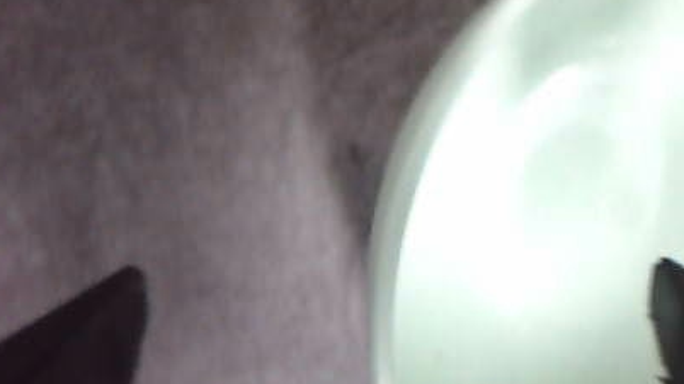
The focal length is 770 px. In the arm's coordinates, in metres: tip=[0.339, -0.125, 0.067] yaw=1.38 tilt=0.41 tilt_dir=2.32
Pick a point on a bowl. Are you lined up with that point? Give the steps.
Bowl: at (661, 203)
Going straight down, the gripper lands at: (354, 232)
Offset right in the image ≈ 0.074 m
Offset up in the image ≈ 0.003 m
Image right, in the arm's axes = (cos(yaw), sin(yaw)) = (cos(1.38), sin(1.38)) = (0.190, 0.982)
Image up, in the arm's axes = (-sin(yaw), cos(yaw)) = (-0.982, 0.190)
Move = offset right · image right + offset up · image up = 0.074 · (0.190, 0.982) + 0.003 · (-0.982, 0.190) = (0.011, 0.073) m
Goal = tip + move = (0.339, -0.125) + (0.011, 0.073) = (0.350, -0.052) m
Length of the move = √(0.011² + 0.073²) = 0.074 m
Lined up (within 0.02 m)? 0.074 ≥ 0.02, so no
